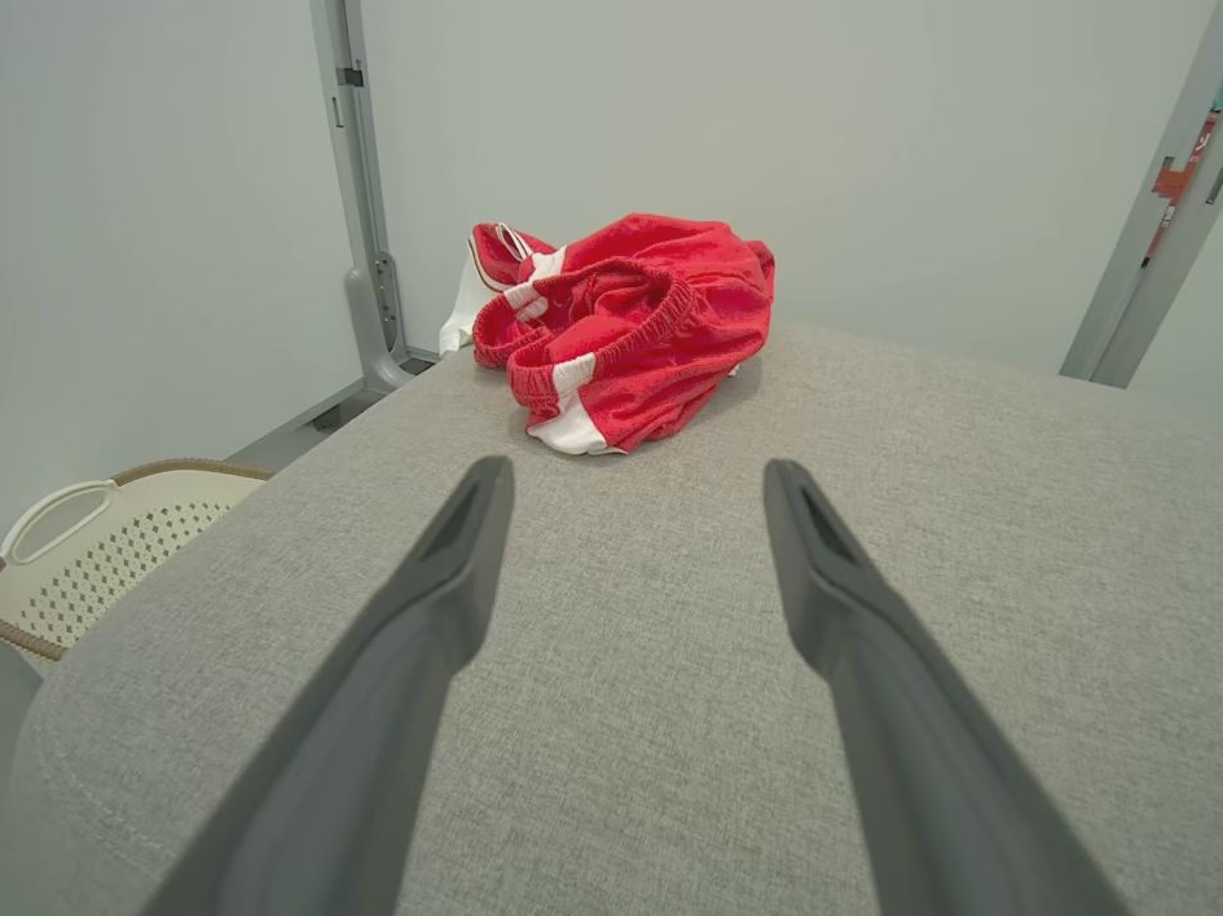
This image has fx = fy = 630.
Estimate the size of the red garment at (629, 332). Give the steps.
True size ≈ 18.1 cm
Edge pixels: (474, 337), (767, 329)
Size in pixels = √((767 - 474)² + (337 - 329)²) = 293 px
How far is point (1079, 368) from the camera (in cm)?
72.4
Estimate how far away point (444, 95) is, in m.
0.849
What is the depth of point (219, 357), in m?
0.741
